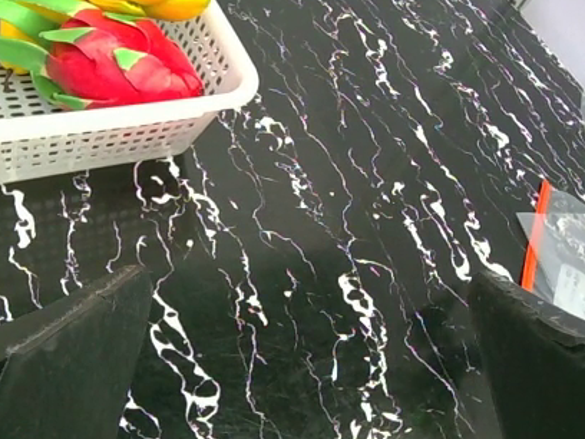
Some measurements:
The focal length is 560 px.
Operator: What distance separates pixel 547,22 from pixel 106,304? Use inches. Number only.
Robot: 41.7
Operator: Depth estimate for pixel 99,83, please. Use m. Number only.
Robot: 0.432
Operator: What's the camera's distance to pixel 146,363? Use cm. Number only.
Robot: 39.5
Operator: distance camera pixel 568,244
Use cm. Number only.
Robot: 62.1
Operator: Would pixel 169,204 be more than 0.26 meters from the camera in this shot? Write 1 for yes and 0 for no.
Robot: 1
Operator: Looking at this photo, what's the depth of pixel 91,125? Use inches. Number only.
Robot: 14.5
